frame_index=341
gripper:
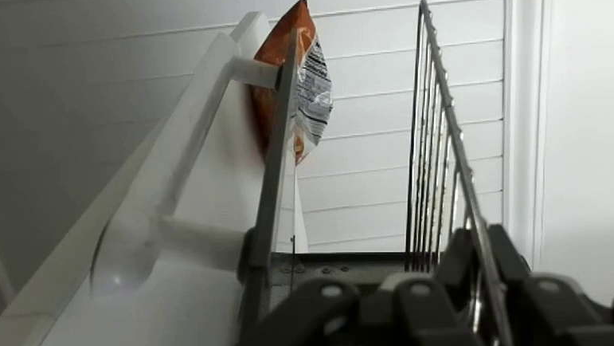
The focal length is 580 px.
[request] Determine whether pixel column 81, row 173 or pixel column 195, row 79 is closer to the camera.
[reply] Pixel column 195, row 79 is in front.
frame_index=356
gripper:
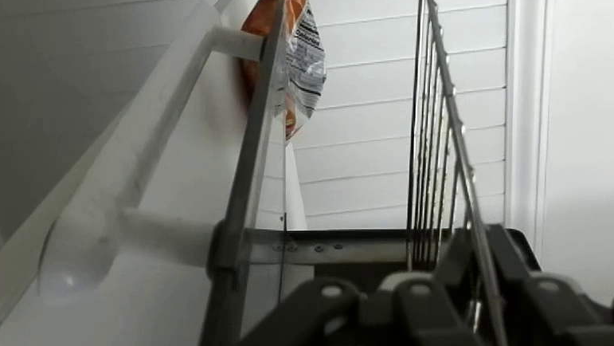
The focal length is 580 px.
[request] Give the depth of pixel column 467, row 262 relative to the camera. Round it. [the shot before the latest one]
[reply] It's about 14 cm away.
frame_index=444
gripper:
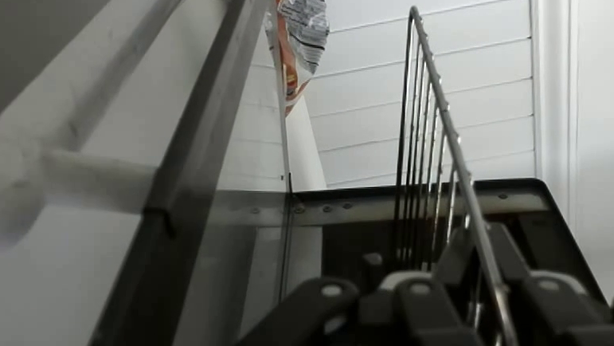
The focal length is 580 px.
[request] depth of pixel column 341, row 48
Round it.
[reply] Pixel column 341, row 48 sits about 116 cm away.
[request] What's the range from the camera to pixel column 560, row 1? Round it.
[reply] Maybe 103 cm.
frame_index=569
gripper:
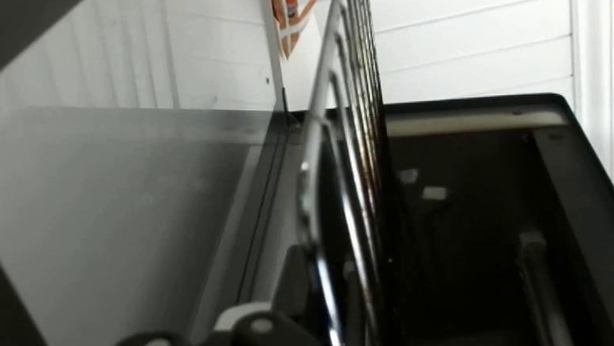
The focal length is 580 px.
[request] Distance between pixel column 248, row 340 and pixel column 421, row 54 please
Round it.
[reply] approx 110 cm
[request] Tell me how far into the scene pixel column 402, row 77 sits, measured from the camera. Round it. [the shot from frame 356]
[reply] About 117 cm from the camera.
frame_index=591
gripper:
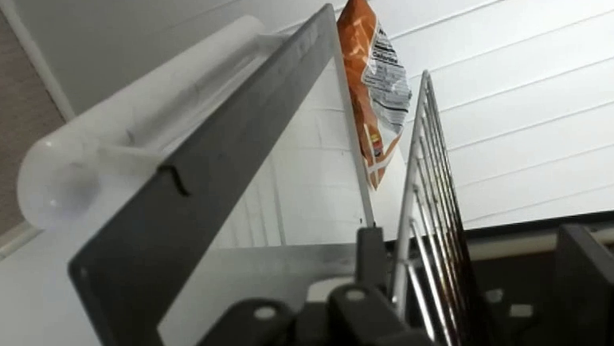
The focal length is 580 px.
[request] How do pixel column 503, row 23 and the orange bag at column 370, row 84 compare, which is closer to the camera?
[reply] Going with the orange bag at column 370, row 84.
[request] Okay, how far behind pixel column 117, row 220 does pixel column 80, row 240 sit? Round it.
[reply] My estimate is 7 cm.
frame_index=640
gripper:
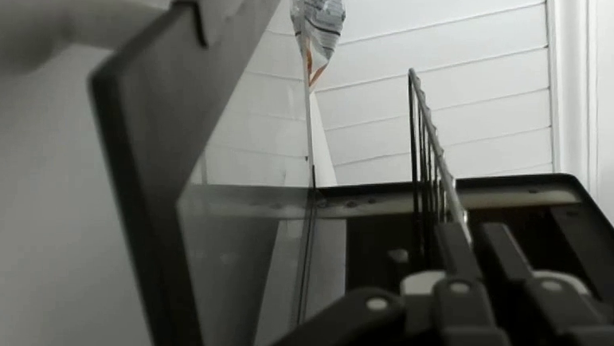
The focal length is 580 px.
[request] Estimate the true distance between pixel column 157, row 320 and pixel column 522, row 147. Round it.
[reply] Best guess: 114 cm.
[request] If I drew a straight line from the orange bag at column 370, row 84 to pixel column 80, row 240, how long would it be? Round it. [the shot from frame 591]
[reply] 34 cm or so.
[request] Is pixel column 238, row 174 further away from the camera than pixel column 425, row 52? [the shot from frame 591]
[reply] No
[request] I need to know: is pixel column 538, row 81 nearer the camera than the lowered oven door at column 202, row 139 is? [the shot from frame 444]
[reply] No
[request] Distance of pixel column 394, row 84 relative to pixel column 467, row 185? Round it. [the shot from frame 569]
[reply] Around 82 cm.
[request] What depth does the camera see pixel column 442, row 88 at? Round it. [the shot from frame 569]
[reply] Somewhere near 117 cm.
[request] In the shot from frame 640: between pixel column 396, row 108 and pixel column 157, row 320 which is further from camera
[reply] Pixel column 396, row 108 is farther.
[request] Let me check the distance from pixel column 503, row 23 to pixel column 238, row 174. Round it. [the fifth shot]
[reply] Around 100 cm, point to point.
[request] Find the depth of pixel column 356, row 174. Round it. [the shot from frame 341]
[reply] Roughly 126 cm from the viewpoint.
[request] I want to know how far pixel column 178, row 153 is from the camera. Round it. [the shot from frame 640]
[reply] It's roughly 11 cm from the lens.
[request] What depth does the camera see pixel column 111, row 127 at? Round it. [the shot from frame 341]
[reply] Depth: 124 cm.
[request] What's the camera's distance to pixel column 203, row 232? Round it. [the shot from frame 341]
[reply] 17 cm from the camera.
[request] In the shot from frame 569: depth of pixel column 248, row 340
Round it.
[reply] Approximately 11 cm.
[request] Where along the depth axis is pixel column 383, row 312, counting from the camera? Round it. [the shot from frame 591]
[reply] 12 cm, roughly.
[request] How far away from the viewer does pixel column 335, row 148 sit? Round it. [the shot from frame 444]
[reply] 127 cm.
